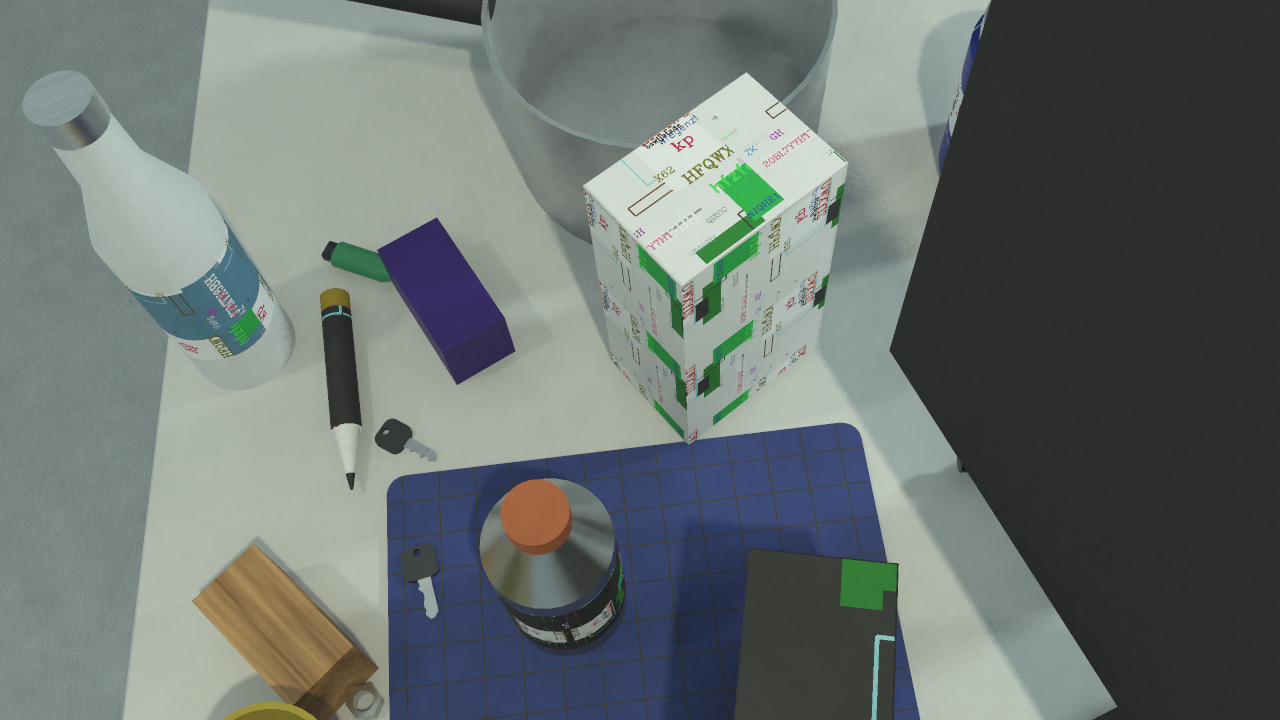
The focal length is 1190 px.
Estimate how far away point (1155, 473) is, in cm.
36.0
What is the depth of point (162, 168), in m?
0.570
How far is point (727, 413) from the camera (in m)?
0.674
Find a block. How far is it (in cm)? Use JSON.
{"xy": [284, 635], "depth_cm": 58.4}
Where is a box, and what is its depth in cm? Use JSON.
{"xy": [716, 252], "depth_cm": 51.6}
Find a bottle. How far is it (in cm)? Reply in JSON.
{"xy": [555, 565], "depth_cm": 52.5}
